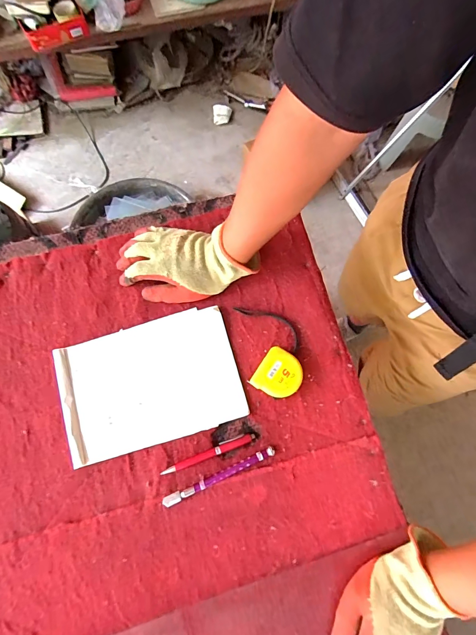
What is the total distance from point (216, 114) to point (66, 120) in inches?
30.59

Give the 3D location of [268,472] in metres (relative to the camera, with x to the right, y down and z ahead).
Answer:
(0.045, 0.226, 0.480)

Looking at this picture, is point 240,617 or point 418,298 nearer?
point 240,617

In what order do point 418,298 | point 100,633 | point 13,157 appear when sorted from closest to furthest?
point 100,633, point 418,298, point 13,157

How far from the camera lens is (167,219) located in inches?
23.00

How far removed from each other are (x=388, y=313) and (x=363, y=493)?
36.8cm

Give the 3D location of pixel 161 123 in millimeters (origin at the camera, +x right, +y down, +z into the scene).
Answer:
(-394, -995, 1701)

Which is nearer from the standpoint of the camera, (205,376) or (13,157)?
(205,376)

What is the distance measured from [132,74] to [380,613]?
7.256 feet

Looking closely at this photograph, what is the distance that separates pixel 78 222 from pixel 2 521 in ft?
3.795

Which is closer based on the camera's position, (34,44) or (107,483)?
(107,483)

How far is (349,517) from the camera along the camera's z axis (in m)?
0.467

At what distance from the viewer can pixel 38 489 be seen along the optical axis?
47.2 centimetres

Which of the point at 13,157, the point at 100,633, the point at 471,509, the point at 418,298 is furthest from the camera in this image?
the point at 13,157

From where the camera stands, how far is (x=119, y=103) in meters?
1.745

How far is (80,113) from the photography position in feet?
5.579

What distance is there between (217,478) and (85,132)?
1917 millimetres

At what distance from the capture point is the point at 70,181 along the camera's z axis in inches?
63.03

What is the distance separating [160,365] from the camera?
0.514 metres

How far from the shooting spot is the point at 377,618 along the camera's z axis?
15.39 inches

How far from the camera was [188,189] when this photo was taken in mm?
1607

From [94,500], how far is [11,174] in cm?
170.4

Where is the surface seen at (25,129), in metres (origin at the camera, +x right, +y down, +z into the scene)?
(-1.062, -0.940, 1.663)
